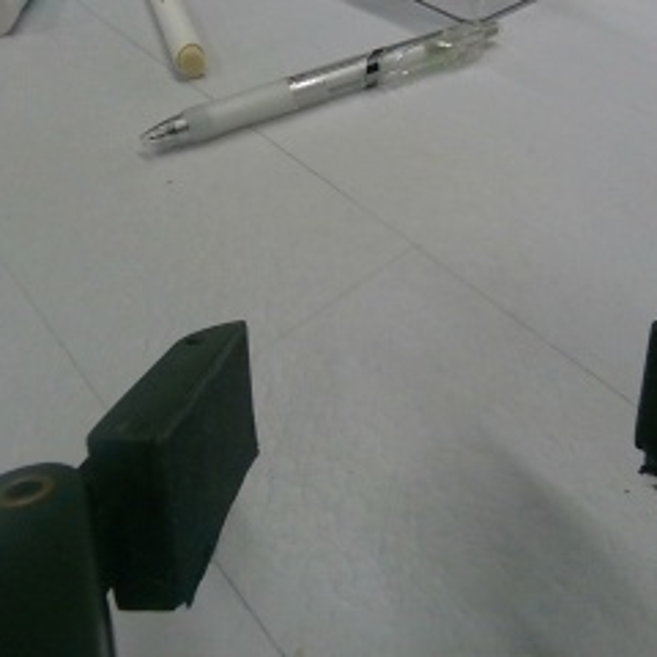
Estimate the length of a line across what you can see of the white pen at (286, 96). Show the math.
True span ≈ 14.7 cm
Edges: (141, 141), (494, 33)
Apparent span = √((494 − 141)² + (141 − 33)²) = 369 px
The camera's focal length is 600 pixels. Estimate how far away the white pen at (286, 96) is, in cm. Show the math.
Depth = focal length × true span / apparent span = 600 × 14.7 / 369 = 23.9 cm
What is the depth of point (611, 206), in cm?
18.6
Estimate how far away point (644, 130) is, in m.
0.21
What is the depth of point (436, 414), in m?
0.14
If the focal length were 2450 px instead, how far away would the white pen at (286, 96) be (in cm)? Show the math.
Depth = focal length × true span / apparent span = 2450 × 14.7 / 369 = 97.6 cm
